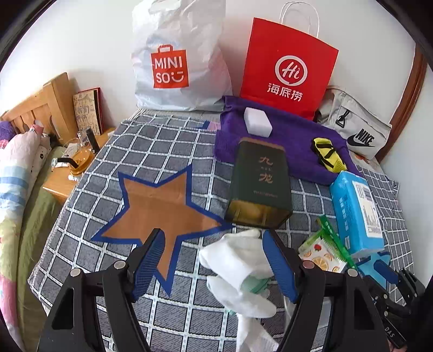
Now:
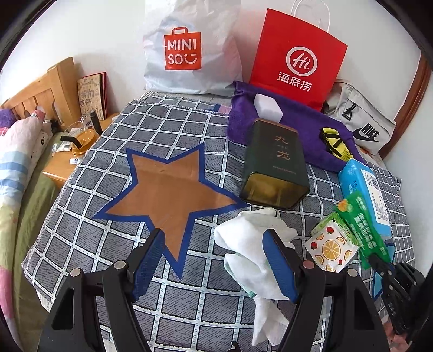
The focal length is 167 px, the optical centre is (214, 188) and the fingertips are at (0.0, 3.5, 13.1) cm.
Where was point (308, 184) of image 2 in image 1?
[291, 205]
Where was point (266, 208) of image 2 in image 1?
[250, 230]
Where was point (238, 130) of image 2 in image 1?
[225, 148]
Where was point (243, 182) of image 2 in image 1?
[227, 205]
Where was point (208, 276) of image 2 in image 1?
[194, 294]
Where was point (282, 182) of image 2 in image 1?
[264, 206]
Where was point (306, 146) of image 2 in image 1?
[294, 162]
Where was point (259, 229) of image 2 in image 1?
[241, 251]
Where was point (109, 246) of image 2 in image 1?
[105, 266]
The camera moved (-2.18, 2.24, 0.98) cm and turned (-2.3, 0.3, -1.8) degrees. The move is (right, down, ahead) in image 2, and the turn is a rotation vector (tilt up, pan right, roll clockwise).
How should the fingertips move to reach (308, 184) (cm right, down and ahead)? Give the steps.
Same point in image 1: (291, 205)
Lens distortion: too large to triangulate
Depth by eye: about 17.6 cm
Right of the camera: about 11.2 cm
Down from the camera: about -0.4 cm
From the fingertips = (right, down, depth) - fingertips = (11.2, -0.4, 17.6) - (0.0, 3.5, 13.1) = (11.2, -3.9, 4.5) cm
Would the fingertips close on that exact spot? no
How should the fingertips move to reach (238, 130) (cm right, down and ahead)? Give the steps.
Same point in image 1: (225, 148)
Lens distortion: too large to triangulate
Depth by eye: about 26.6 cm
Right of the camera: about 4.0 cm
Down from the camera: about -9.7 cm
From the fingertips = (right, down, depth) - fingertips = (4.0, -9.7, 26.6) - (0.0, 3.5, 13.1) = (4.0, -13.2, 13.5) cm
Would the fingertips close on that exact spot? no
